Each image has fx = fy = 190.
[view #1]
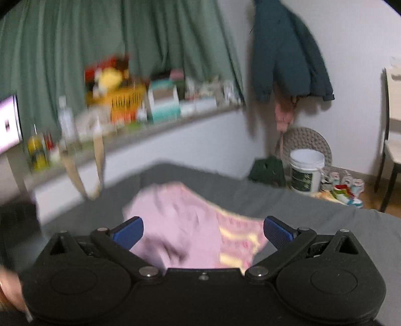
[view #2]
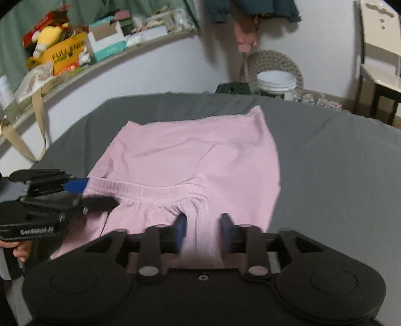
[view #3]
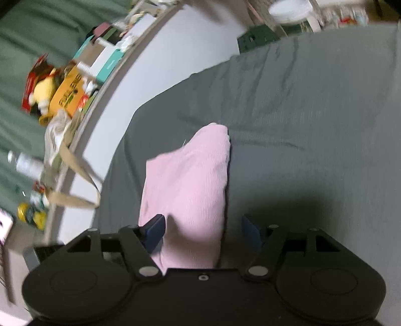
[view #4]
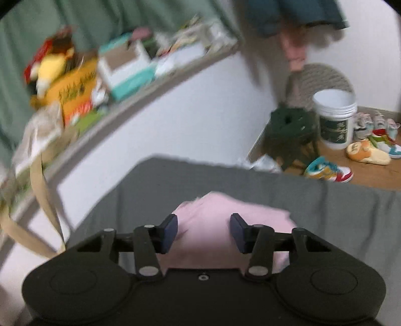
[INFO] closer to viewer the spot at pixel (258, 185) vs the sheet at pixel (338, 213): The sheet at pixel (338, 213).
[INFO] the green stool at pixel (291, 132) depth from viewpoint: 74 cm.
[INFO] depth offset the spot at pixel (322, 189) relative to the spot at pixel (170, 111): -36 cm.
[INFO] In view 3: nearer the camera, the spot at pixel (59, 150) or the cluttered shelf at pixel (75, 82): The spot at pixel (59, 150).
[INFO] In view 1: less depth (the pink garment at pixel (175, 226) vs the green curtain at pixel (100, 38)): The pink garment.
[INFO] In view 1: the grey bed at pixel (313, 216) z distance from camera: 34 cm.
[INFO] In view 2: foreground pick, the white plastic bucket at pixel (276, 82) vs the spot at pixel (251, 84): The white plastic bucket at pixel (276, 82).
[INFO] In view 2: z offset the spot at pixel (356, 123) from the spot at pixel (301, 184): 4 cm.
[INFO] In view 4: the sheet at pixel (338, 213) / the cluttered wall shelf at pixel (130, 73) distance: 63 cm.
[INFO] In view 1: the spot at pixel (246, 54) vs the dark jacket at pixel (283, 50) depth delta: 37 cm.
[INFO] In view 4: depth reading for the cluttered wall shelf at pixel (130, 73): 50 cm.
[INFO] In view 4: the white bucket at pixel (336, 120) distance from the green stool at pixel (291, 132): 28 cm.
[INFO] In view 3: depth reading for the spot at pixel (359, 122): 11 cm.
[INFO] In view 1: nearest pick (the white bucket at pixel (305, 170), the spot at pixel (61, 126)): The spot at pixel (61, 126).
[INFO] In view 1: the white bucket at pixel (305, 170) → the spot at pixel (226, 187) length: 82 cm.
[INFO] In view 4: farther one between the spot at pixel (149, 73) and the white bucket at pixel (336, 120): The white bucket at pixel (336, 120).
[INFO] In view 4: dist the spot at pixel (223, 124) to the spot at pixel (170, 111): 29 cm.
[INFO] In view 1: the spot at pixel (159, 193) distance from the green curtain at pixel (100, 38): 134 cm.
